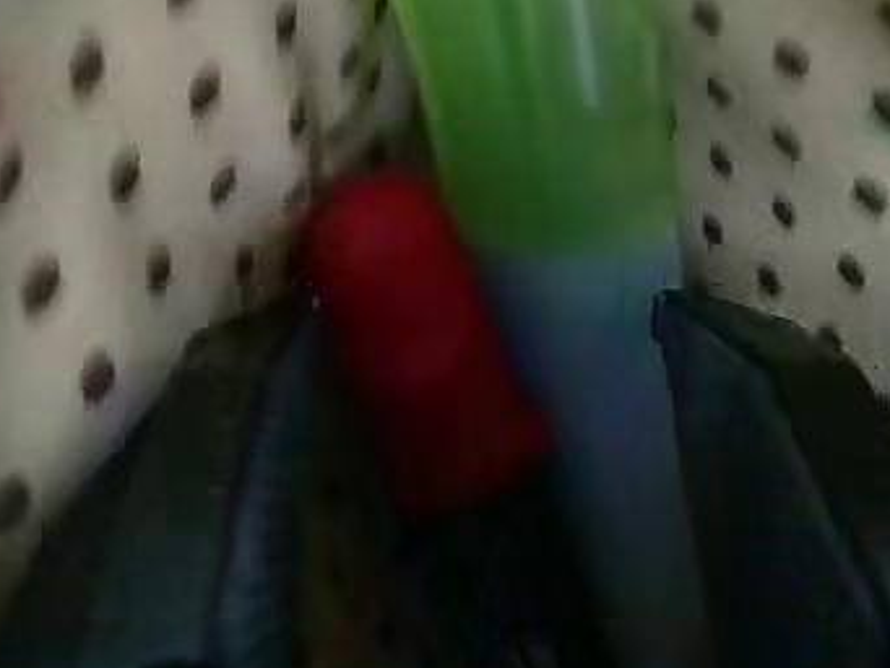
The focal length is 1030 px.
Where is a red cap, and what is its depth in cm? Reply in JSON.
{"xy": [461, 427], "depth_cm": 9.9}
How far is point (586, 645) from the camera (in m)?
0.111
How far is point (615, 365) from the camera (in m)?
0.098
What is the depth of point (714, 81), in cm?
10.1
